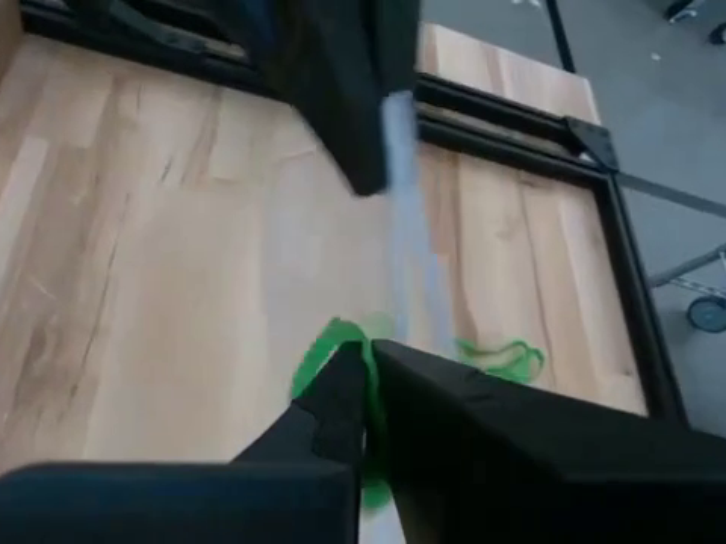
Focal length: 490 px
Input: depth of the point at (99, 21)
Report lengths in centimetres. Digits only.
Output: 36.2
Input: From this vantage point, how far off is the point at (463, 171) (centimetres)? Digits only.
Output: 49.5
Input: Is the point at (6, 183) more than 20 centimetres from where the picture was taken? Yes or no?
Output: yes
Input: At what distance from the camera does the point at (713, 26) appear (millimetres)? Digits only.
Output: 2859
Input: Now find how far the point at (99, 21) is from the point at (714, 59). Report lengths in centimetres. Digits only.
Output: 327.7
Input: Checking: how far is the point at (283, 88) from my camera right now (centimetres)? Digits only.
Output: 12.1
